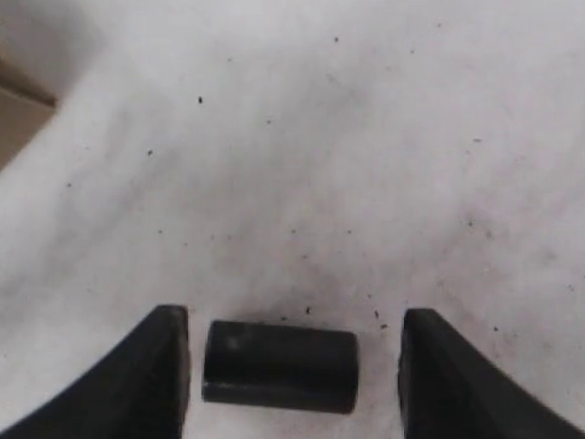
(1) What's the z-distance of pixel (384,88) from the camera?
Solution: 0.15 m
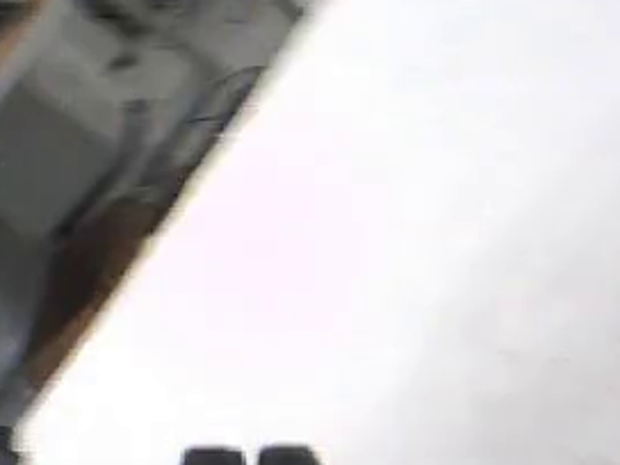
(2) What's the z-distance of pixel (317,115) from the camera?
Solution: 0.71 m
